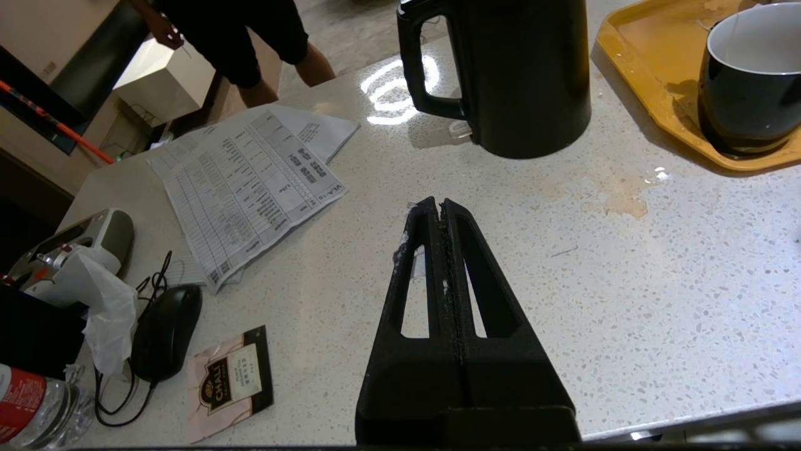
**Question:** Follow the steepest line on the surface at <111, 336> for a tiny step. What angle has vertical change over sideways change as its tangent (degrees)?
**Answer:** About 21°

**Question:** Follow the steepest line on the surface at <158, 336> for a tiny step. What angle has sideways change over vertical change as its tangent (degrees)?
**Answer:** About 80°

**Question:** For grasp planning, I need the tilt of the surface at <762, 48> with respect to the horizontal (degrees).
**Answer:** About 75°

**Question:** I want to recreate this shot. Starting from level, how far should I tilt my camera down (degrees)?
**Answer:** About 49°

